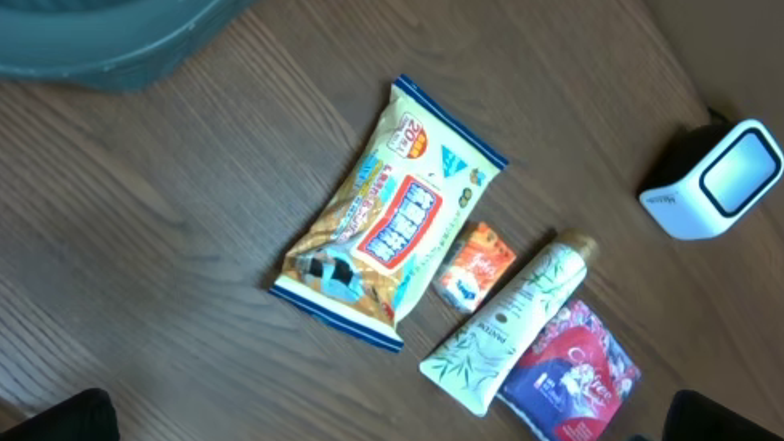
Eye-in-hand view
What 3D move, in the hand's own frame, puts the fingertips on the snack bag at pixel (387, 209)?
Right 0.005 m / down 0.103 m / forward 0.339 m

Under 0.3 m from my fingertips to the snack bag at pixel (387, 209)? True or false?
False

